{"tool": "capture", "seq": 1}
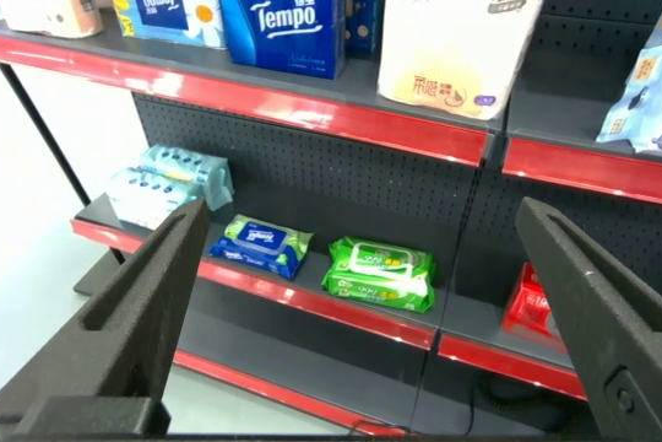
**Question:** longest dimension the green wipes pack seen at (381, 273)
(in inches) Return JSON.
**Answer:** {"estimate_in": 6.9}

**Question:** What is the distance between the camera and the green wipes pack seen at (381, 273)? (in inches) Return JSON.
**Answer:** {"estimate_in": 27.3}

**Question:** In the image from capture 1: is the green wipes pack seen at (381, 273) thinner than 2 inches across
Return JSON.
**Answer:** {"estimate": false}

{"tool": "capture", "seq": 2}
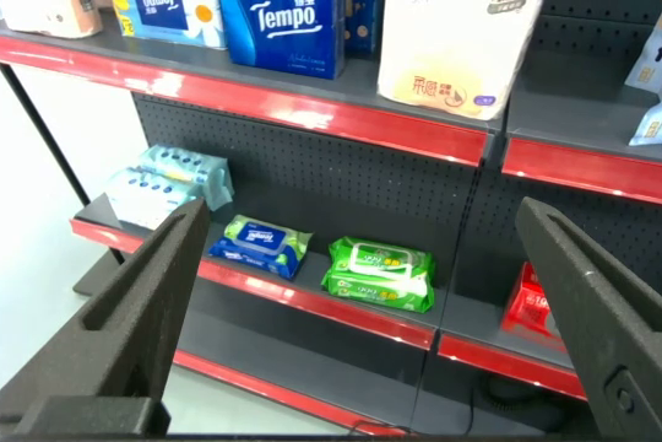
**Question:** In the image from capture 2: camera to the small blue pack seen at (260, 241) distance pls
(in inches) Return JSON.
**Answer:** {"estimate_in": 30.2}

